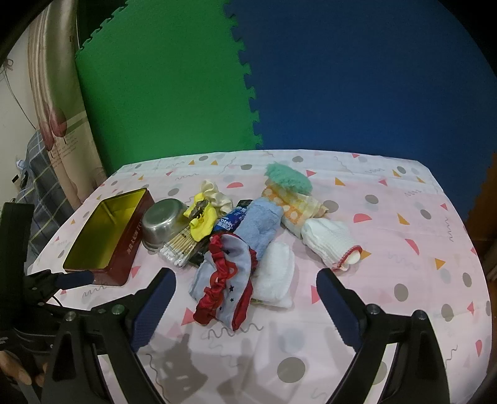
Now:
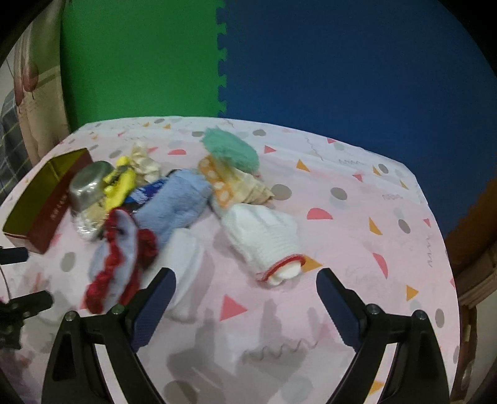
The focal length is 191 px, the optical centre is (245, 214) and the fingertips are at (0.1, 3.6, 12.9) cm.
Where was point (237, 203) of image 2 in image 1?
[308, 218]
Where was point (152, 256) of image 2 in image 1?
[254, 267]
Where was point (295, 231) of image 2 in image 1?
[349, 232]
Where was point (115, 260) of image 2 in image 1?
[225, 274]
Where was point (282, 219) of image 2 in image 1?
[338, 225]
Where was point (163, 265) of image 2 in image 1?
[266, 271]
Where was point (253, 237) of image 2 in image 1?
[325, 240]
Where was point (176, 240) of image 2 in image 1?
[275, 250]
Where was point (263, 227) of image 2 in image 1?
[330, 232]
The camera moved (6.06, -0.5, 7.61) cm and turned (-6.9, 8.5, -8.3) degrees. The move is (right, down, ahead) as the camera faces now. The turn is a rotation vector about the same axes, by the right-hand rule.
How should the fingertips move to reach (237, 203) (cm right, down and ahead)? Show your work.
Match in image 1: (308, 218)
Lens distortion: too large to triangulate
Estimated depth ≈ 20.4 cm
Right of the camera = (x − centre x) × depth ÷ focal length = (237 − 245) × 20.4 ÷ 191 = -0.9 cm
Down from the camera = (y − centre y) × depth ÷ focal length = (203 − 214) × 20.4 ÷ 191 = -1.2 cm
From the fingertips = (right, down, depth) − fingertips = (-0.9, -1.2, 20.4) − (0.1, 3.6, 12.9) = (-1.0, -4.8, 7.5) cm
Would the fingertips close on that exact spot? no
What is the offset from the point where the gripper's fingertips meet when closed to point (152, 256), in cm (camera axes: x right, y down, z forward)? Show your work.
Match in image 1: (254, 267)
Lens distortion: too large to triangulate
Estimated depth ≈ 16.8 cm
Right of the camera ≈ -9.1 cm
Down from the camera ≈ 4.1 cm
From the fingertips = (right, down, depth) − fingertips = (-9.1, 4.1, 16.8) − (0.1, 3.6, 12.9) = (-9.2, 0.5, 3.9) cm
Would the fingertips close on that exact spot? no
